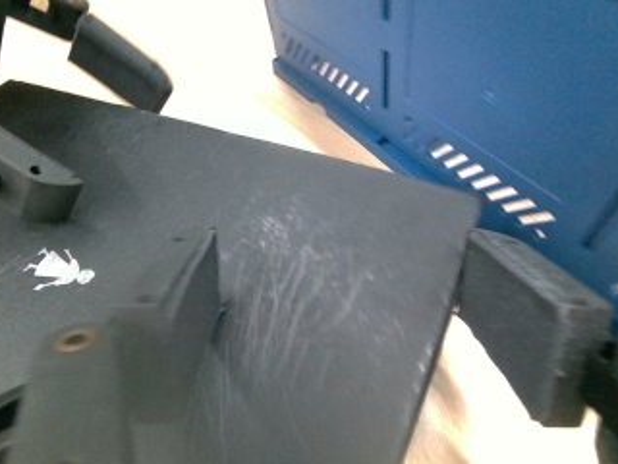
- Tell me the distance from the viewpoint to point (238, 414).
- 3.1 inches
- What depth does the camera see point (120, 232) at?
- 4.3 inches
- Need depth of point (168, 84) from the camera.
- 6.3 inches
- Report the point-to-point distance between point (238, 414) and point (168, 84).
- 5.1 inches
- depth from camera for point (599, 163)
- 3.9 inches
